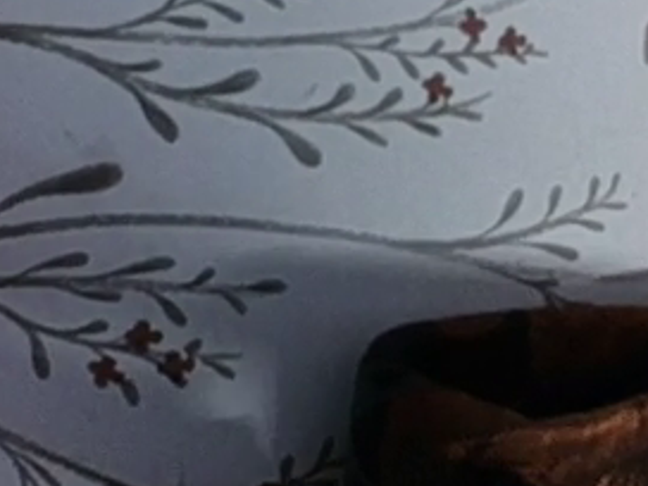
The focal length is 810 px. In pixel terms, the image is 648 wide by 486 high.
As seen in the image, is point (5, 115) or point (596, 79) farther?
point (596, 79)

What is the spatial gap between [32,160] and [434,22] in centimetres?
5.5

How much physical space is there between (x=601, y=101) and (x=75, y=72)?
0.07 m

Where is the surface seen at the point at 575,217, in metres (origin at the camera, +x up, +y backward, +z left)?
(0.003, -0.116, -0.037)

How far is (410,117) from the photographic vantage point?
0.344ft

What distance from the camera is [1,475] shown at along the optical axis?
9.5 centimetres

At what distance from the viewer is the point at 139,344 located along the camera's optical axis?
0.10m

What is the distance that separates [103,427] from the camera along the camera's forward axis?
9.9cm

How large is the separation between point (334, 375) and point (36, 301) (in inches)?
1.54

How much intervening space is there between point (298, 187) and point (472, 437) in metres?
0.04

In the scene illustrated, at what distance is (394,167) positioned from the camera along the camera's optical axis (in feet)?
0.34

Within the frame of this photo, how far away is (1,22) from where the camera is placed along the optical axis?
3.44 inches

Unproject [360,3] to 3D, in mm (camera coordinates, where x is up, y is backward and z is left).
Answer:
(30, -100, -5)

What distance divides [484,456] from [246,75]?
0.180 feet

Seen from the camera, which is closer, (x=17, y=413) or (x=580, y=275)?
(x=17, y=413)

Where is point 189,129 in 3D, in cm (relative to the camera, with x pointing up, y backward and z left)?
(1.3, -9.6, 1.6)

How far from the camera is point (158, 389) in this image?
10.0 centimetres

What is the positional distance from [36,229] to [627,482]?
0.279 feet

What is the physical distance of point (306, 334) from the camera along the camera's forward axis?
0.345 ft

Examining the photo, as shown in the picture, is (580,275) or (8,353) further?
(580,275)

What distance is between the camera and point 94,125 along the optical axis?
9.3cm
